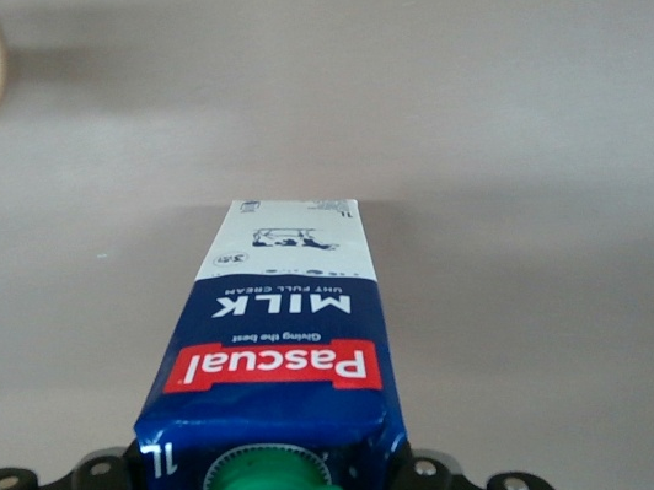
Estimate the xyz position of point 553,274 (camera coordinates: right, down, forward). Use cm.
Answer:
(18.2, 2.4, 38.9)

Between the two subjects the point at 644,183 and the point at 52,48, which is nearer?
the point at 52,48

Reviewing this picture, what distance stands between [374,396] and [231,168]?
273mm

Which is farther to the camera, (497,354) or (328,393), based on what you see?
(497,354)

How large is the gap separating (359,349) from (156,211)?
27.1cm

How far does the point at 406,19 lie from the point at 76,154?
265 mm

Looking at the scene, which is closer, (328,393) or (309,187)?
(328,393)

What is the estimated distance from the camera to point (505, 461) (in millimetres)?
416

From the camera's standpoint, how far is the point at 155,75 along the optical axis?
34.9 cm

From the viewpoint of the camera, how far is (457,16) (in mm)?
353

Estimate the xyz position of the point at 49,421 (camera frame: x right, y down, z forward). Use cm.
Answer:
(-23.7, 15.1, 39.0)

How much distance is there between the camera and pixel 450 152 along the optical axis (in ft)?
1.211

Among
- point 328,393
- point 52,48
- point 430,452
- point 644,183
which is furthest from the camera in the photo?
point 430,452

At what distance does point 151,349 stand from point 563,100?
0.377m

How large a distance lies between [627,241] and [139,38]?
40.6 centimetres

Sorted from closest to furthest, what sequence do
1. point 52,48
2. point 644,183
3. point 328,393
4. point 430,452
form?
point 328,393, point 52,48, point 644,183, point 430,452

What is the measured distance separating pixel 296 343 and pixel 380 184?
0.245 meters

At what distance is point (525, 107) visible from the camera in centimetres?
36.6

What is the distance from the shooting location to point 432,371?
39.8cm

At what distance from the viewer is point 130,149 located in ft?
1.170

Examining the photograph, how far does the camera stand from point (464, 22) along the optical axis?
1.161ft

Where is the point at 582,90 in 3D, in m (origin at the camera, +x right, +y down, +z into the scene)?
(0.191, -0.116, 0.366)

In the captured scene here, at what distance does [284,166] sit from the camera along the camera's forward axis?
1.196 feet
